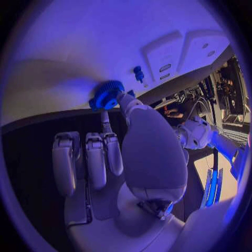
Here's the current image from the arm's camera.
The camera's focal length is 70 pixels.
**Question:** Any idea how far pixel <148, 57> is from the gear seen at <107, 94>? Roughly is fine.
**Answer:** 8 centimetres

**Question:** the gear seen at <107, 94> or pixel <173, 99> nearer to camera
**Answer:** the gear seen at <107, 94>

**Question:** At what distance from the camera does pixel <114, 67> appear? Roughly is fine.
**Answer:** 8 centimetres

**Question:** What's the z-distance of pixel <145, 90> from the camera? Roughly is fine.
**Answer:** 21 centimetres

